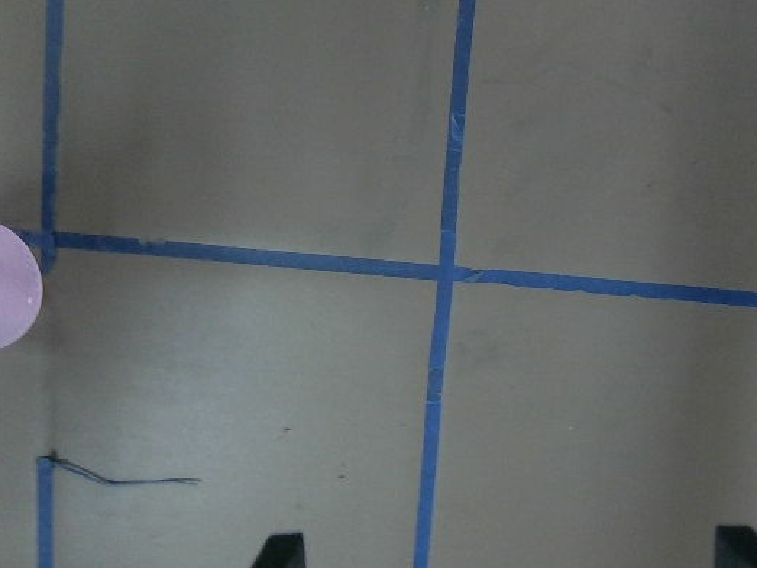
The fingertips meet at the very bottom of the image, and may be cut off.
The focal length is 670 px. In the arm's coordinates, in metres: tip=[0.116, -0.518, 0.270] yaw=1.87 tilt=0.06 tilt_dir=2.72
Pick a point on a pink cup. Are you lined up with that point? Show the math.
Pink cup: at (13, 270)
Spot straight below the gripper: (459, 365)
Error right in the picture ≈ -0.271 m
Error up in the picture ≈ 0.068 m
Picture right, in the arm's axes = (cos(yaw), sin(yaw)) = (cos(1.87), sin(1.87)) = (-0.295, 0.956)
Picture up, in the arm's axes = (-sin(yaw), cos(yaw)) = (-0.956, -0.295)
Move = error right · picture right + error up · picture up = -0.271 · (-0.295, 0.956) + 0.068 · (-0.956, -0.295) = (0.015, -0.279) m
Goal = tip + move = (0.116, -0.518) + (0.015, -0.279) = (0.131, -0.797) m
Distance to move = √(0.015² + (-0.279)²) = 0.279 m
Lined up (within 0.02 m)? 0.279 ≥ 0.02, so no
